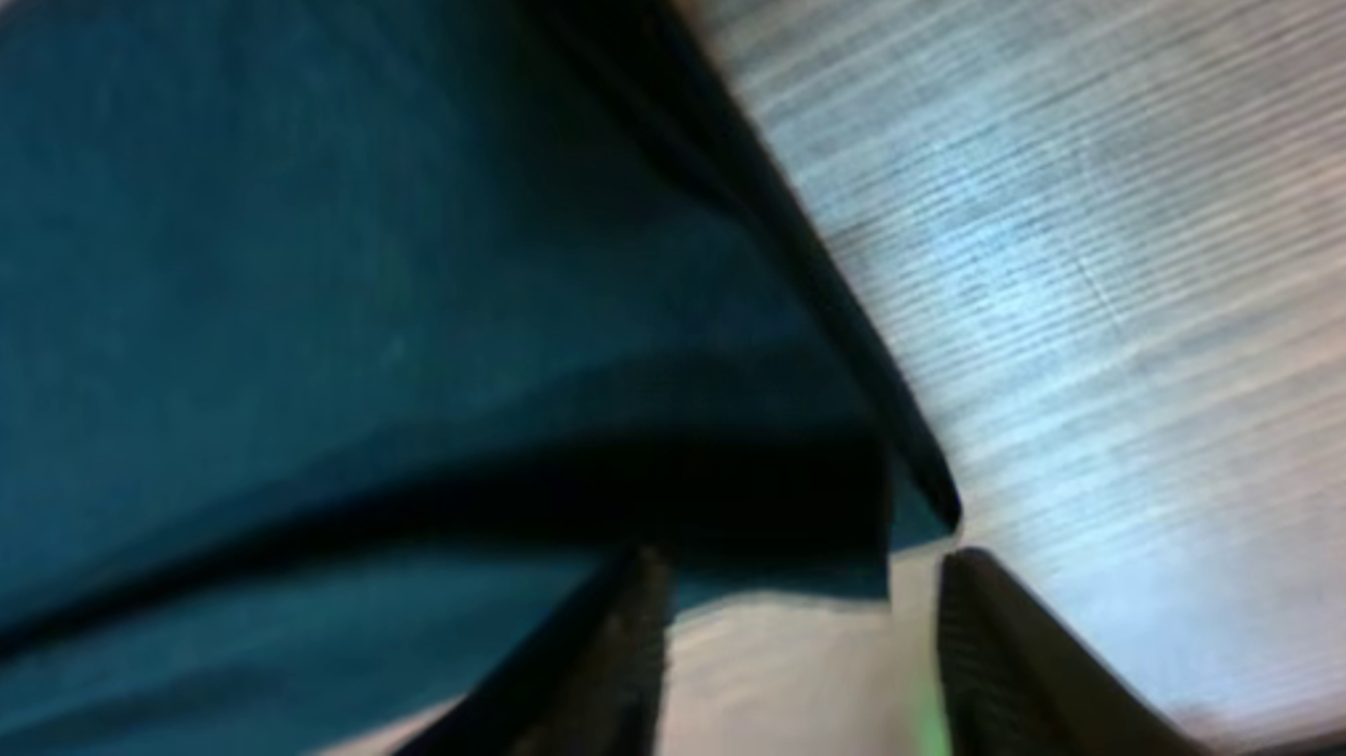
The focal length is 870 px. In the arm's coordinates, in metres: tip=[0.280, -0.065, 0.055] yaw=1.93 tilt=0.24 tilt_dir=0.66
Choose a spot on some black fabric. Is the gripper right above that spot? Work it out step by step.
Black fabric: at (415, 335)
Where the gripper would land: (774, 254)
Gap right in the picture: about -0.062 m
Gap up in the picture: about -0.014 m
Picture right, in the arm's axes = (cos(yaw), sin(yaw)) = (cos(1.93), sin(1.93)) = (-0.352, 0.936)
Picture up, in the arm's axes = (-sin(yaw), cos(yaw)) = (-0.936, -0.352)
Move = gap right * picture right + gap up * picture up = -0.062 * (-0.352, 0.936) + (-0.014) * (-0.936, -0.352) = (0.035, -0.053) m
Target = tip + move = (0.280, -0.065) + (0.035, -0.053) = (0.315, -0.118) m
Distance to move = sqrt(0.035^2 + (-0.053)^2) = 0.064 m
Lined up (within 0.02 m)? 0.064 >= 0.02, so no
